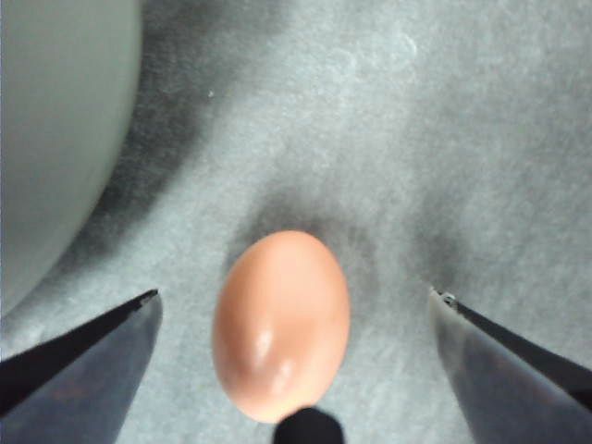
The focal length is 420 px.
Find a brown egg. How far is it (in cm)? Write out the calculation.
Position in the image: (282, 310)
Opposite edges: (213, 326), (348, 326)
Size in the image = 348 - 213 = 135 px
Real size: about 4.2 cm
Distance = focal length * real size / size in the image = 420 * 4.2 / 135 = 13.1 cm
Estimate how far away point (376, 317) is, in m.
0.153
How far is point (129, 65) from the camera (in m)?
0.137
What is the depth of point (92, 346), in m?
0.092
